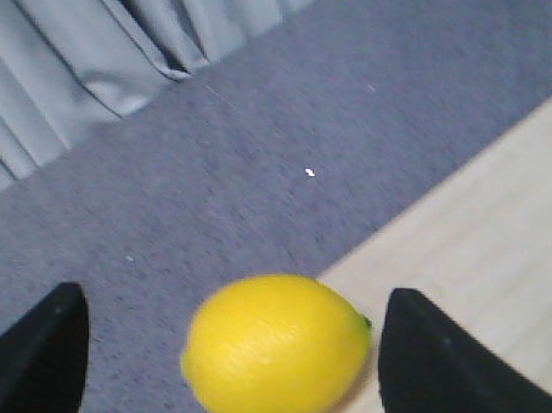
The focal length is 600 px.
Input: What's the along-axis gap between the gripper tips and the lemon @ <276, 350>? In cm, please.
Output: ~11.4 centimeters
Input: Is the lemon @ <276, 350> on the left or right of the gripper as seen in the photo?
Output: right
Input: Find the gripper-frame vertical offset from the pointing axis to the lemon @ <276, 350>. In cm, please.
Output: 9.6 centimeters down
